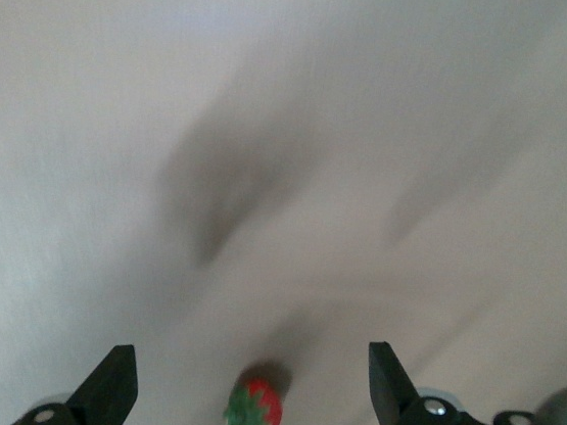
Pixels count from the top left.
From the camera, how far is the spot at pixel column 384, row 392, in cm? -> Its depth is about 12.5 centimetres.
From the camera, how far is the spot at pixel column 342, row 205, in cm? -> Its depth is about 19.7 centimetres.
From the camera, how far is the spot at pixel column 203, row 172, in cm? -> Its depth is about 18.1 centimetres.
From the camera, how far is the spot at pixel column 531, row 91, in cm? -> Its depth is about 18.8 centimetres.
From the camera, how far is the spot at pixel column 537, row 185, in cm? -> Its depth is about 20.8 centimetres.
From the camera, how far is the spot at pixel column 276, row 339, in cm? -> Its depth is about 22.2 centimetres.
